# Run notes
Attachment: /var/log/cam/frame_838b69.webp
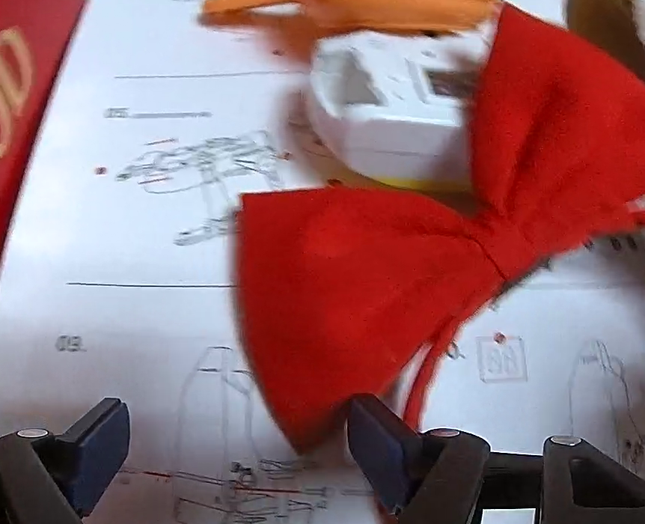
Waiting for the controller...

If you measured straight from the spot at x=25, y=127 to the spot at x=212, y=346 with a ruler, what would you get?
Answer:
About 0.133 m
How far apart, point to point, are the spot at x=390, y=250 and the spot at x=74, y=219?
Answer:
About 0.132 m
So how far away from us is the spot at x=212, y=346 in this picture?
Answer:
About 0.191 m
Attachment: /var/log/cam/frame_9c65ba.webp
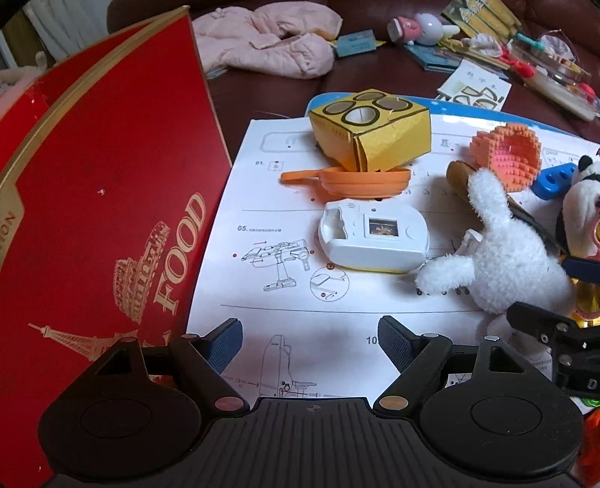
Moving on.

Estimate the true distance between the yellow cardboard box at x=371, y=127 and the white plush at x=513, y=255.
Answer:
About 0.171 m
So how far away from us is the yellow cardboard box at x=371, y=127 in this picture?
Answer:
About 0.244 m
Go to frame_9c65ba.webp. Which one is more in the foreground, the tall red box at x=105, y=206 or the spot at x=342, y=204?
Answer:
The tall red box at x=105, y=206
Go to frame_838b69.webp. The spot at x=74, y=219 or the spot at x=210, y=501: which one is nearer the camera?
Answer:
The spot at x=210, y=501
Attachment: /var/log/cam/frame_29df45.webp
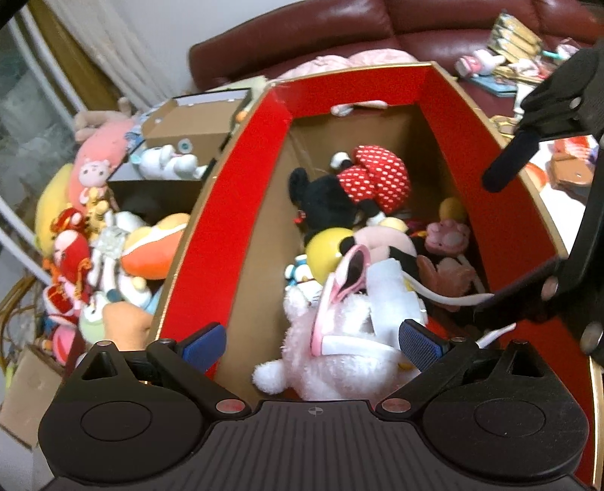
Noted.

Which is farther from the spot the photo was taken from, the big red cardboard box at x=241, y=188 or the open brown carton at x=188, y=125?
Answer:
The open brown carton
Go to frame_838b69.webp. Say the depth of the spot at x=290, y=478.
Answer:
About 0.171 m
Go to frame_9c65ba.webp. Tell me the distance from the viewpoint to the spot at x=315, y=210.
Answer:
About 0.297 m
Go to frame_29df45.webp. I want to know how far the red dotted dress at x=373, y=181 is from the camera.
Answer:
About 0.415 m
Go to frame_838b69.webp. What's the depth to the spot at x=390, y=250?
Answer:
About 0.159 m
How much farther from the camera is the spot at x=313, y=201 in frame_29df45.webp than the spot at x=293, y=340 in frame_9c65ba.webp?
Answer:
0.221 m
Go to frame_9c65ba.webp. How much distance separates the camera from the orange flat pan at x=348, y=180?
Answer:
About 0.234 m
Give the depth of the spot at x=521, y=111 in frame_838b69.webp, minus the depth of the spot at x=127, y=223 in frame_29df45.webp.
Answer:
-0.505 m
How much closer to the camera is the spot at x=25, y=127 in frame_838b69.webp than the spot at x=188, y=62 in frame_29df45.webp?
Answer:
0.903 m
